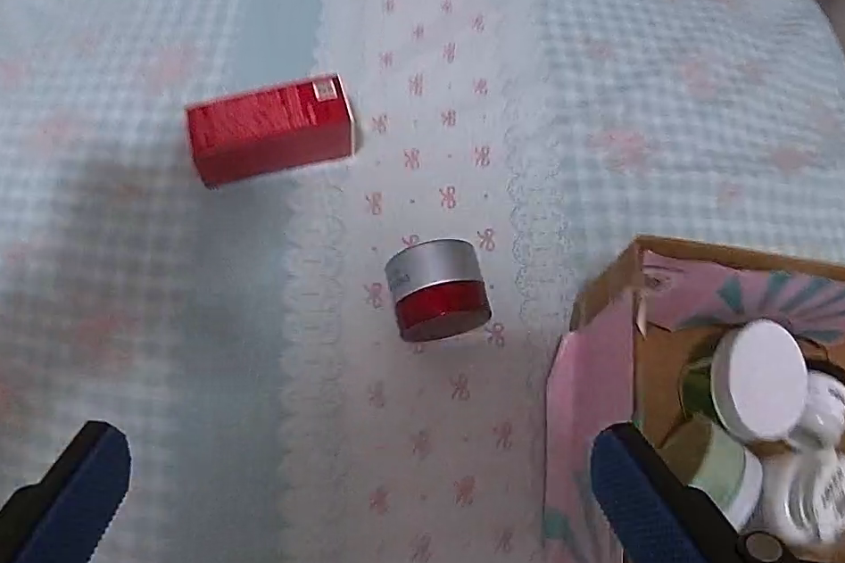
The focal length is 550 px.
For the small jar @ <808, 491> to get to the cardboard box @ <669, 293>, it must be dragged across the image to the left.
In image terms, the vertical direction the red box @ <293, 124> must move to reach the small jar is down.
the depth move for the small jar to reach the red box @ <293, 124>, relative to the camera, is farther
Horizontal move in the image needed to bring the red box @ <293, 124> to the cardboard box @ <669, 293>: right.
